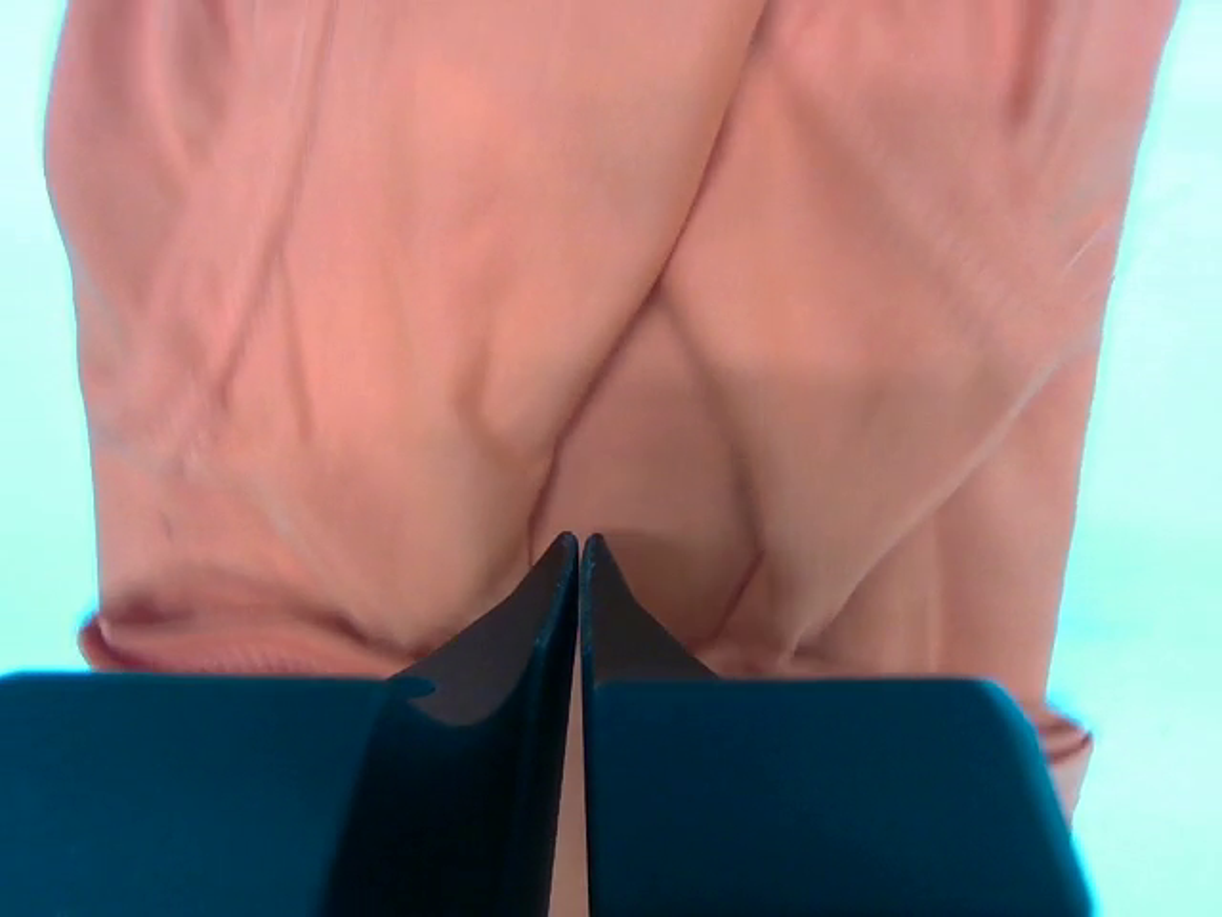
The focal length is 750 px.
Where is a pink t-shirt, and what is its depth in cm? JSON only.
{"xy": [722, 285], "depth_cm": 14.7}
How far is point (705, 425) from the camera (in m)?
0.154
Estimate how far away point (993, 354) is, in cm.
14.1
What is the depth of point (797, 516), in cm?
15.3
